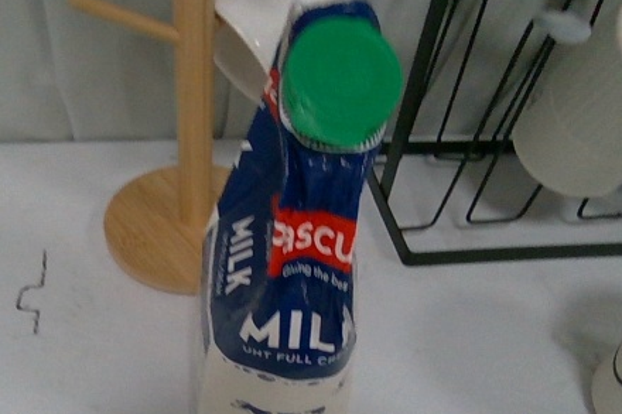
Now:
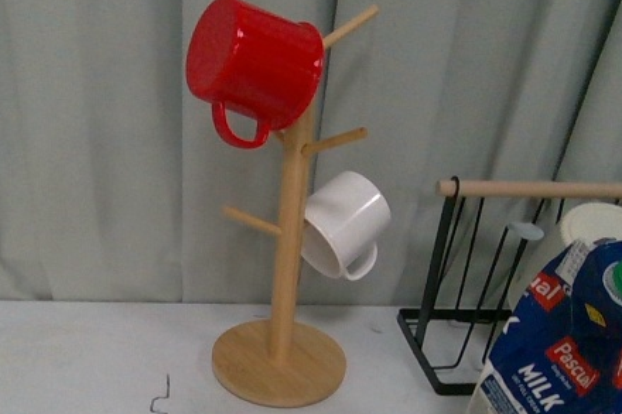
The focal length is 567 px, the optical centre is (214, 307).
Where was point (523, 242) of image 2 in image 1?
[549, 44]
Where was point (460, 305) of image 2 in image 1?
[444, 136]
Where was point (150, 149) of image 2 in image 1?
out of view
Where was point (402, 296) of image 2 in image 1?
hidden
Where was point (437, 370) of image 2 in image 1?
[406, 232]
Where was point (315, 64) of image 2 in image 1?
out of view
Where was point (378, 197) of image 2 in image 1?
out of view
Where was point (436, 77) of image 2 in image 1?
out of view
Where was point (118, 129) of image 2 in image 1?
out of view
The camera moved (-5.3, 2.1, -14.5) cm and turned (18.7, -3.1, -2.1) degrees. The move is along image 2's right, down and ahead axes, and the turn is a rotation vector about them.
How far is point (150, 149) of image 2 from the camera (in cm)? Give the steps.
Same point in image 1: out of view, so can't triangulate
Depth ≈ 52.0 cm
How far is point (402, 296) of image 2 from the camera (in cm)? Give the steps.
Same point in image 1: hidden, so can't triangulate
Depth ≈ 63.5 cm
